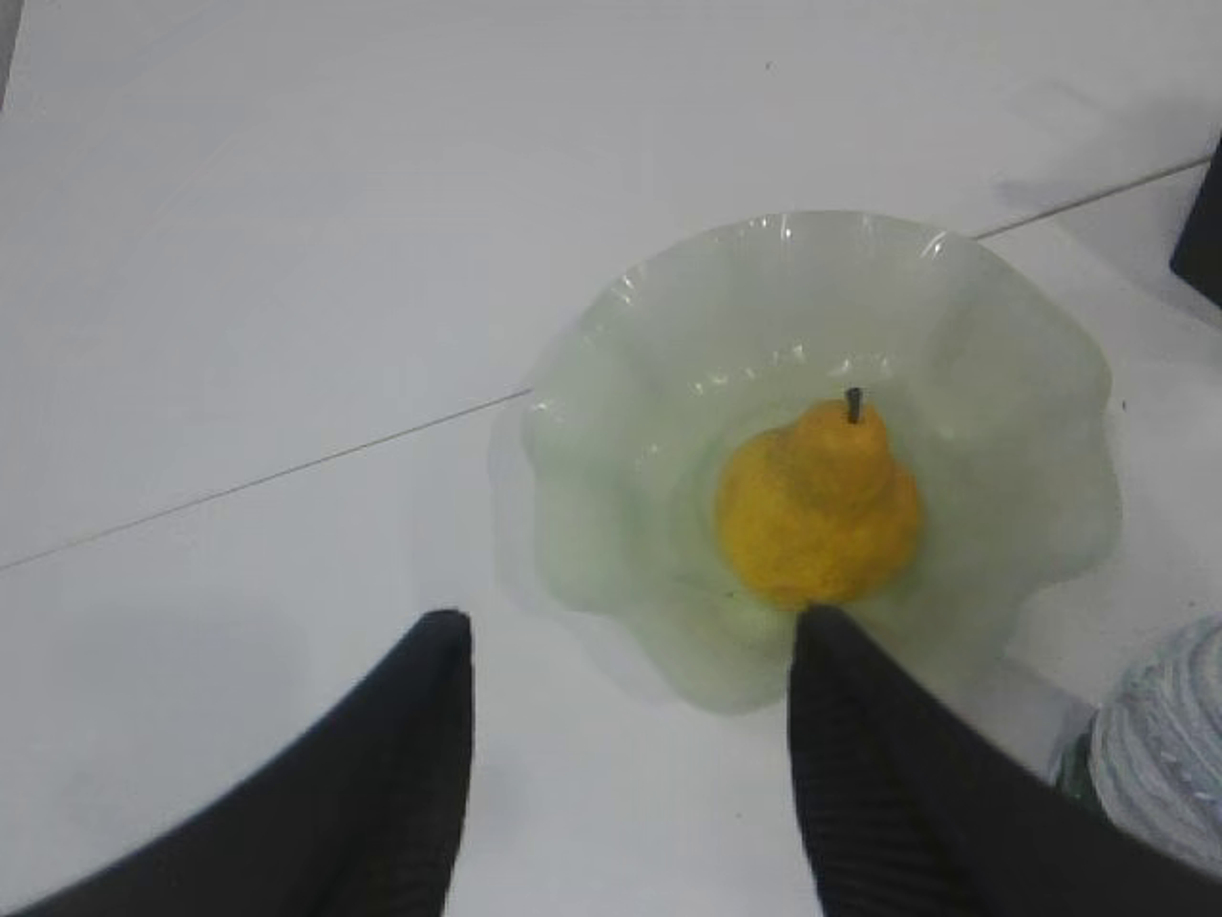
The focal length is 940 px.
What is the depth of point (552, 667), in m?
0.379
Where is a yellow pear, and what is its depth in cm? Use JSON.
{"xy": [821, 516], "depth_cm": 32.0}
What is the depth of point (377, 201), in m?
0.561
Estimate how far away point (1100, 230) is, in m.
0.442
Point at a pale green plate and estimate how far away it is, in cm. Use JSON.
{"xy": [760, 316], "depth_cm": 42.1}
